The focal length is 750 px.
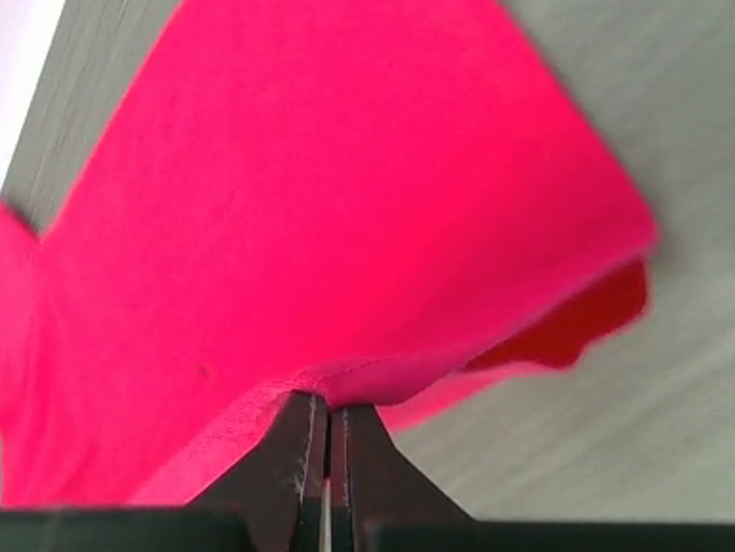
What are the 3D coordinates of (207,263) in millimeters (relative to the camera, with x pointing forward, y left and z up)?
(441, 94, 7)

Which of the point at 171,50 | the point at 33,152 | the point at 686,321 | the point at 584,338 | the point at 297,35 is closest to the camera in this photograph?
the point at 686,321

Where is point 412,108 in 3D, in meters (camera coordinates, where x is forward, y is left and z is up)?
(0.329, -0.019, 0.072)

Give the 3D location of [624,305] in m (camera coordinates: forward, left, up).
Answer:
(0.279, -0.095, -0.011)

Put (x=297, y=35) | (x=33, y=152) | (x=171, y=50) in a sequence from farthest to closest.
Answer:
(x=33, y=152)
(x=171, y=50)
(x=297, y=35)

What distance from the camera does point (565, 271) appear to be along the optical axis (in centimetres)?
29.3

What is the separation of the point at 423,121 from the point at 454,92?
1.9 centimetres

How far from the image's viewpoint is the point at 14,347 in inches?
24.88

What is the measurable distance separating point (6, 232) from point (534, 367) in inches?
19.01

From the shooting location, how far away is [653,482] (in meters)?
0.283

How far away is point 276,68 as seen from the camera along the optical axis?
378mm

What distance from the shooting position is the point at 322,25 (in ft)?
1.163

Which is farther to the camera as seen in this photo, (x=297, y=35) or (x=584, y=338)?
(x=297, y=35)

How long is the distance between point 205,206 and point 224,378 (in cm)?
10.3

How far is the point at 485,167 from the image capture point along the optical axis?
0.311m

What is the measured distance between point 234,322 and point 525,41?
0.751 feet

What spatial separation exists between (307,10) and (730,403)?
0.818 feet

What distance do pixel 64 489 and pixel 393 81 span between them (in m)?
0.453

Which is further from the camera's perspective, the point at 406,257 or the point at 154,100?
the point at 154,100

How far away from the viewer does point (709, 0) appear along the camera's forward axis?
0.810ft

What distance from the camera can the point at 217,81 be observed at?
0.409 meters

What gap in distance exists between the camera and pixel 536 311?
30.3 centimetres

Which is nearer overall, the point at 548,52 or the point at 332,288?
the point at 548,52
